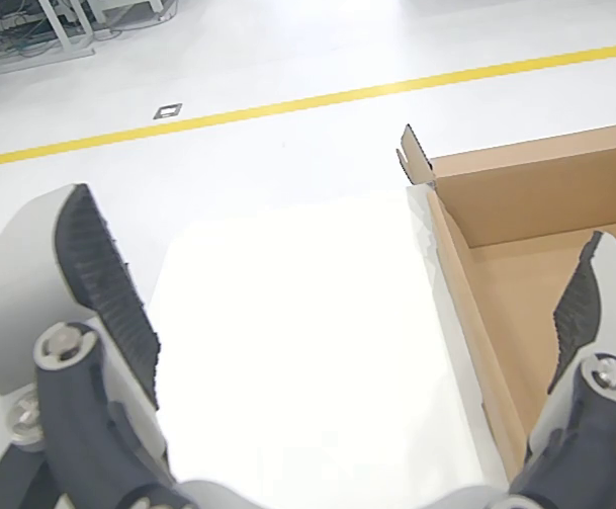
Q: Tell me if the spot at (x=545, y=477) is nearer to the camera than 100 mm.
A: Yes
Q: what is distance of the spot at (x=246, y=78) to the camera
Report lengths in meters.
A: 2.40
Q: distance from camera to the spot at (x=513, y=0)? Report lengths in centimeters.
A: 241
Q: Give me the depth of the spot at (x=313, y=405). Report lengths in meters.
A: 0.34
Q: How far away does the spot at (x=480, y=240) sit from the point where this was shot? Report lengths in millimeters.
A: 397
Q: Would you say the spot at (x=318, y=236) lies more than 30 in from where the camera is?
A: No
